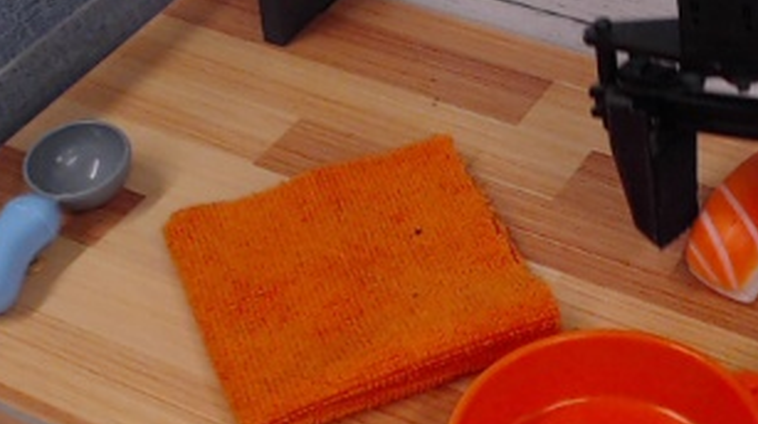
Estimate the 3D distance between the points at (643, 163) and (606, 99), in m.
0.022
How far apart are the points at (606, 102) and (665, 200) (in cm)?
3.8
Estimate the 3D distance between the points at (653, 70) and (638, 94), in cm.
1.0
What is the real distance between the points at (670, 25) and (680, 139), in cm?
3.8
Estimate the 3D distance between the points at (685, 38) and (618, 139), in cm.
4.2
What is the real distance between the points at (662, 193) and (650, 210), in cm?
0.7
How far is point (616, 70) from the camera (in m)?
0.459
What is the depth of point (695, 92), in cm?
44.8
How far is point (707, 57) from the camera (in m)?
0.424
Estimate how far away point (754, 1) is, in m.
0.407
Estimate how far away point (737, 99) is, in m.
0.441
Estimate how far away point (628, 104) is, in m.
0.445
